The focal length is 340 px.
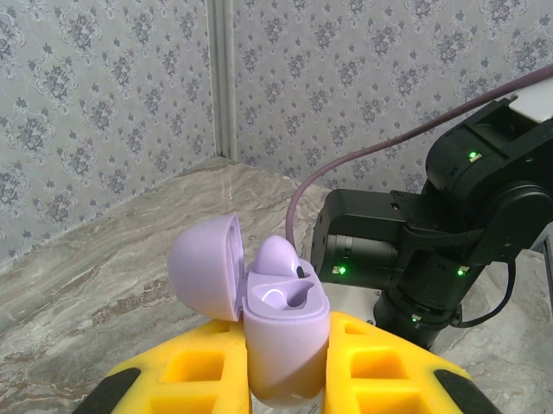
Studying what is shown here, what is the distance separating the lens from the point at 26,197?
518 mm

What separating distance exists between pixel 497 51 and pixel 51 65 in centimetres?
70.2

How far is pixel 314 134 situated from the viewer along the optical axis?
793 millimetres

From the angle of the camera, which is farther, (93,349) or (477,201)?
(93,349)

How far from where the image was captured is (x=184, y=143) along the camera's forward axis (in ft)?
2.614

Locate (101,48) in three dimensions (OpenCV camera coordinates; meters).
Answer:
(-0.287, -0.263, 0.556)

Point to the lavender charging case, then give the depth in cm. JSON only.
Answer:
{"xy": [285, 345], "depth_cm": 6.9}

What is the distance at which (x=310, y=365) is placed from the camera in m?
0.072

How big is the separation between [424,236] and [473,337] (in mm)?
304

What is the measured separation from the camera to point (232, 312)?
0.242 ft

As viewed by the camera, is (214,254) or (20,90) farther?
(20,90)

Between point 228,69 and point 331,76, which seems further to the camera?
point 228,69

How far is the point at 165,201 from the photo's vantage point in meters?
0.668

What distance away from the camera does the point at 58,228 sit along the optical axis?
1.898 ft

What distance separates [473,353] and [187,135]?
0.686 metres

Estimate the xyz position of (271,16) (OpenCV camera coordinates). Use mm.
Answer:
(-6, -405, 715)

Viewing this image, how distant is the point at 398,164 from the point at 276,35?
0.381 m

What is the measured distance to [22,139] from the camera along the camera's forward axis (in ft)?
1.610
